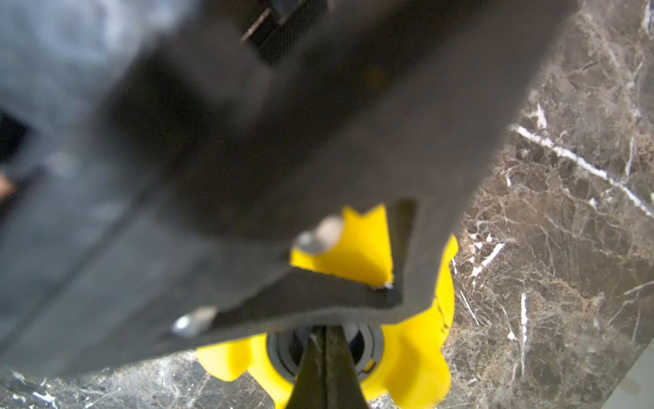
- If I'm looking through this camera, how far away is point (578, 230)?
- 216 mm.
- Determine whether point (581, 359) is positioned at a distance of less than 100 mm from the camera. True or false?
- False.
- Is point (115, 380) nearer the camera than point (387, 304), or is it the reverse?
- Point (387, 304).
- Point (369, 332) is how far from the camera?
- 87 mm.
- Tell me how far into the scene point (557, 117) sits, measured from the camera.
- 197 mm.
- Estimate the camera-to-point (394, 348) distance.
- 88 mm.
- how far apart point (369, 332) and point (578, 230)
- 259 mm.
